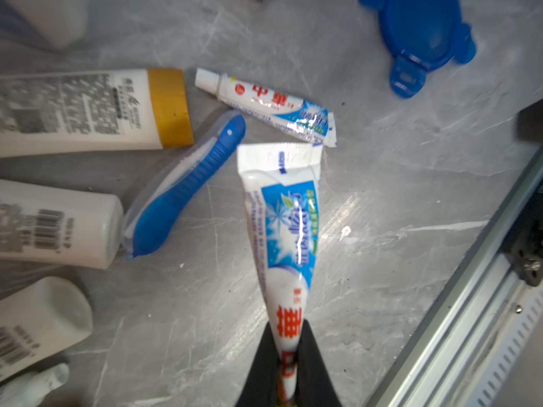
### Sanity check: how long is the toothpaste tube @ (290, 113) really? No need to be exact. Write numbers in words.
one hundred three millimetres

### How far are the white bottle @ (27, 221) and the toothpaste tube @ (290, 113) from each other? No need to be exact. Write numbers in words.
one hundred fifty-two millimetres

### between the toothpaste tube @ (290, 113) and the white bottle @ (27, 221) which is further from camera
the toothpaste tube

